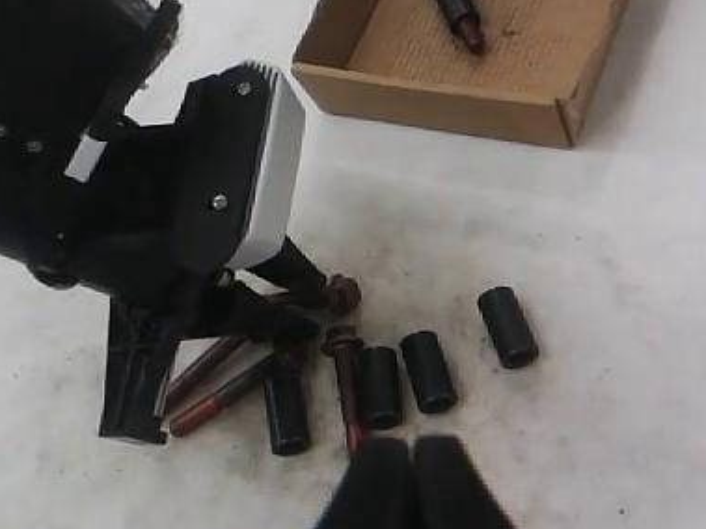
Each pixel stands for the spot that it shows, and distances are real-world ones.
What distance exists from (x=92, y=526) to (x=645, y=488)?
0.26 metres

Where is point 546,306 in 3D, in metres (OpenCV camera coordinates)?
(0.088, 0.019, 0.411)

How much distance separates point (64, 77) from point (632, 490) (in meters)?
0.26

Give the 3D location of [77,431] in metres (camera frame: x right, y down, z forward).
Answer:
(-0.138, 0.084, 0.473)

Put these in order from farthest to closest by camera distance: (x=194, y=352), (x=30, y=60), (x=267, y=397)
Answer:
(x=194, y=352)
(x=267, y=397)
(x=30, y=60)

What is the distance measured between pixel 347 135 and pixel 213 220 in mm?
200

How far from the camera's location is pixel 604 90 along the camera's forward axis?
0.46 metres

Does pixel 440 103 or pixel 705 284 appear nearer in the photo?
pixel 705 284

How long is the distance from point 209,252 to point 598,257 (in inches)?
7.46

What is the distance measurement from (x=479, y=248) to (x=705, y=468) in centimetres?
14.4

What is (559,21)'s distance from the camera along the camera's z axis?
0.48 metres

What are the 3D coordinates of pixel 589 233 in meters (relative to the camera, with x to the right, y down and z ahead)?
(0.111, -0.014, 0.420)

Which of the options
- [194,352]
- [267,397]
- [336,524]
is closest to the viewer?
[336,524]

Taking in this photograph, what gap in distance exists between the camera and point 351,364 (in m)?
0.42

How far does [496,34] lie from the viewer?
0.50m

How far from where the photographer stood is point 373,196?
0.48 m

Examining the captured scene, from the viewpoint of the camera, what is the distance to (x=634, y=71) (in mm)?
454

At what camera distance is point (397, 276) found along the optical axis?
448mm

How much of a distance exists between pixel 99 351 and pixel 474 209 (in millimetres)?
211

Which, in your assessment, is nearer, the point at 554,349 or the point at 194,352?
the point at 554,349

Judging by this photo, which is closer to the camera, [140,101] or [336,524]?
[336,524]

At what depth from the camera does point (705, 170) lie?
16.30 inches

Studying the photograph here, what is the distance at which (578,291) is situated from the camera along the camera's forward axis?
0.41 metres
